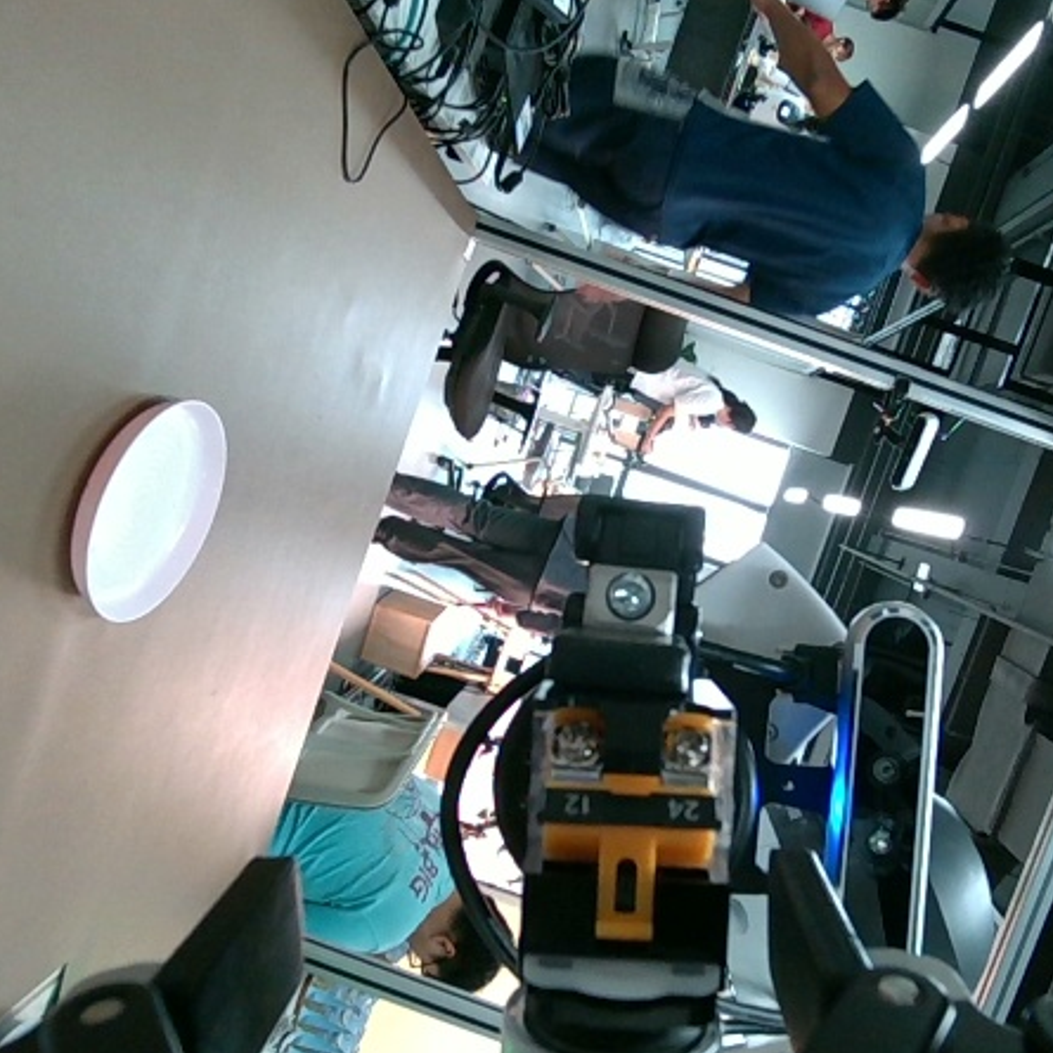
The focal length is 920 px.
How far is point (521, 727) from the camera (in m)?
0.177
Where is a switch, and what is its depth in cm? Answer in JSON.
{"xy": [632, 855], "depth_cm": 13.7}
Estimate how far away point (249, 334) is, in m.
0.783
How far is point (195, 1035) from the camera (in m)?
0.113
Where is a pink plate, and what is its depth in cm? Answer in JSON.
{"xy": [147, 512], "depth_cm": 70.9}
